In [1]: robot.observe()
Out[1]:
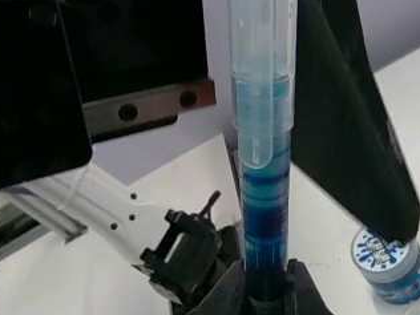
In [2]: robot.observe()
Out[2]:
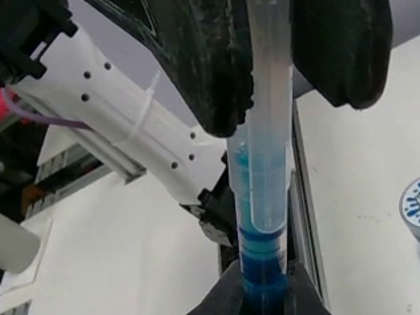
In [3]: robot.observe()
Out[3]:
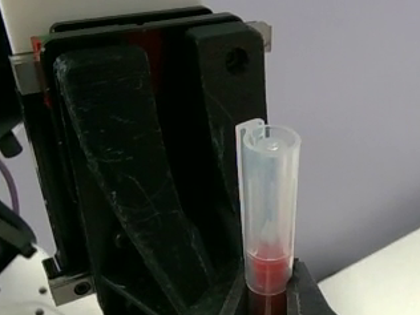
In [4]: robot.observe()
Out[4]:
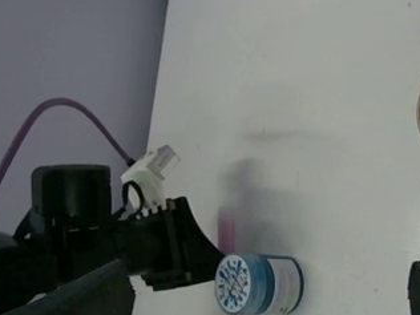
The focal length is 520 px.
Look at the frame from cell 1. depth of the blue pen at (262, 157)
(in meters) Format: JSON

{"answer_m": 0.094}

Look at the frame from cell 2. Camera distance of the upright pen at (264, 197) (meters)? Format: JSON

{"answer_m": 0.098}

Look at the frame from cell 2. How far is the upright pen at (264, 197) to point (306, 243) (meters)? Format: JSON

{"answer_m": 0.529}

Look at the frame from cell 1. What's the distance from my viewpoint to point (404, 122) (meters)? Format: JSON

{"answer_m": 0.657}

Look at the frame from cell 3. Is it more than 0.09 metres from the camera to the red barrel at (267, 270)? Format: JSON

{"answer": true}

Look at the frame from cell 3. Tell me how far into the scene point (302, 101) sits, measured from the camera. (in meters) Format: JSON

{"answer_m": 0.665}

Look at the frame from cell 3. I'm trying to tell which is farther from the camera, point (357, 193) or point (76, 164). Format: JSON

{"answer": "point (357, 193)"}

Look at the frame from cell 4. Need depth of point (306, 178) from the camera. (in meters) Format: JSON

{"answer_m": 0.558}

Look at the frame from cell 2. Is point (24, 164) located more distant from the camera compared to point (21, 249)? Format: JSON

{"answer": true}

